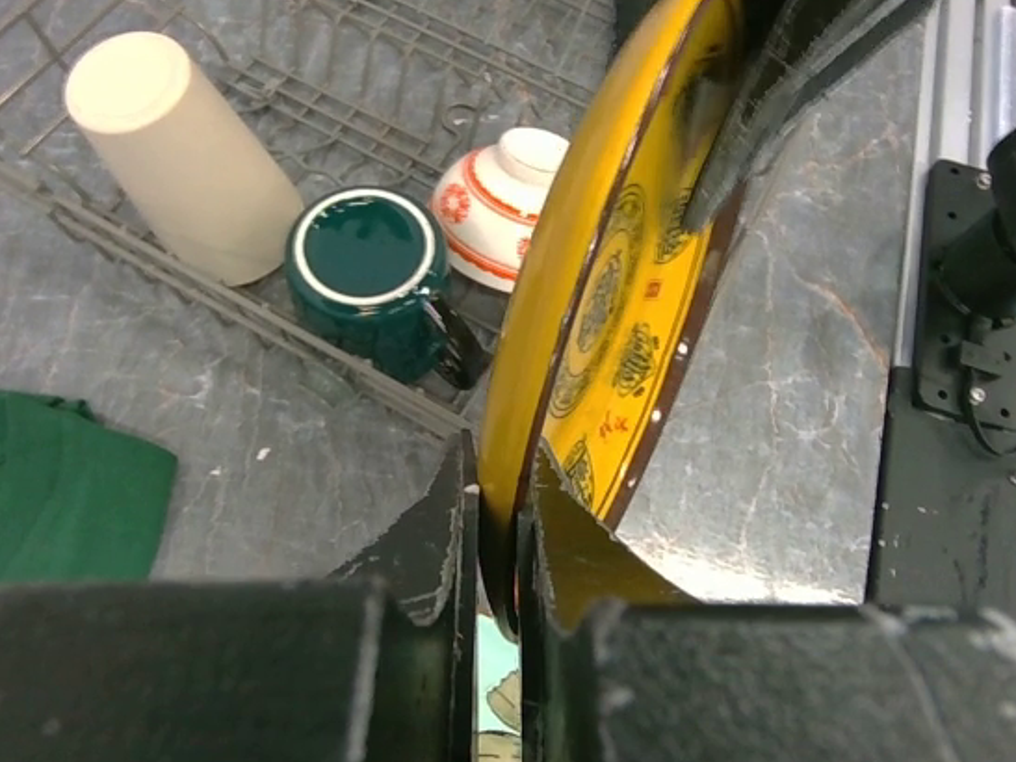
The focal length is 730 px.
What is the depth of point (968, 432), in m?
0.452
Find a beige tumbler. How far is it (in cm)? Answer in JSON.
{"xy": [197, 173], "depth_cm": 36.2}
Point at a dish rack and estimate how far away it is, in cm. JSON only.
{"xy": [376, 60], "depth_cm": 53.2}
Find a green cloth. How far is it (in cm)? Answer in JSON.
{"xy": [28, 493], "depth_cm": 37.4}
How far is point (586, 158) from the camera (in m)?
0.101
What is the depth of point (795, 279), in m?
0.489
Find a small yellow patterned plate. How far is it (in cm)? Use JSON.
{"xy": [610, 302], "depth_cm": 18.2}
